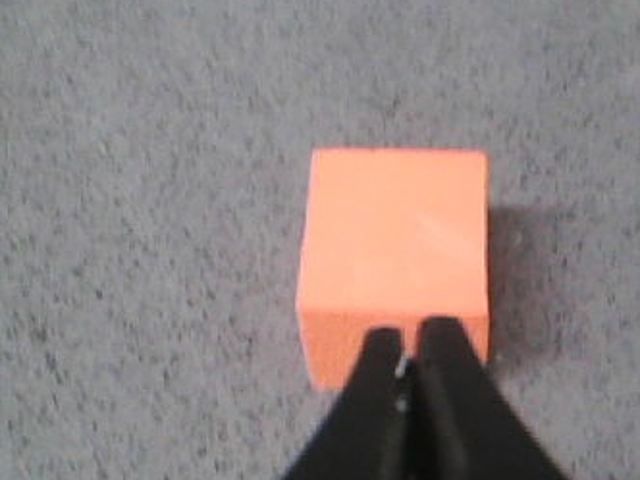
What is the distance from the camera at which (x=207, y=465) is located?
330mm

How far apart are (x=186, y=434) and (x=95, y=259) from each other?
0.083 m

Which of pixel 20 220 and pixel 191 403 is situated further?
pixel 20 220

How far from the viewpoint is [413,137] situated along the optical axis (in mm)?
400

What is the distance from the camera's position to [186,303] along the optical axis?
36.4cm

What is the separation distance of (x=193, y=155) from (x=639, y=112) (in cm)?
19.1

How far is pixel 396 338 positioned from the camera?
11.1 cm

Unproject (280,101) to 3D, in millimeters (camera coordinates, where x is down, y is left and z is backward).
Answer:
(-61, 18, -416)

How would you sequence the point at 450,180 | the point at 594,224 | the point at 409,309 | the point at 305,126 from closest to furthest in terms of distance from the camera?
the point at 409,309 < the point at 450,180 < the point at 594,224 < the point at 305,126

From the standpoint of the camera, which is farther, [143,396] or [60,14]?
[60,14]

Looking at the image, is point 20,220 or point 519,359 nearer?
point 519,359

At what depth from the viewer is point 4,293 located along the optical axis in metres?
0.373

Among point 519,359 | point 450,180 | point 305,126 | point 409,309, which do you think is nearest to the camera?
point 409,309

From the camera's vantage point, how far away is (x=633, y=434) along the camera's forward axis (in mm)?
322

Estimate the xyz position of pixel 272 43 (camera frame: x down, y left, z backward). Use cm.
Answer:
(-9.1, 2.2, -43.6)

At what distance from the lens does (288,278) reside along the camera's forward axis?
1.204 ft

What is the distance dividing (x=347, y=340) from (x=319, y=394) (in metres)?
0.043

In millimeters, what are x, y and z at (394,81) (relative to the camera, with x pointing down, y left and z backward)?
(-70, -33, -418)

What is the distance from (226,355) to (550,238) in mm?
130

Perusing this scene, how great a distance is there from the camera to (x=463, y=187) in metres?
0.308

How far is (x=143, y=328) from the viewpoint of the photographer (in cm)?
36.0

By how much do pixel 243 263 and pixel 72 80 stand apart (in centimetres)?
12.9

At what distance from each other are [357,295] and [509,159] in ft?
0.428
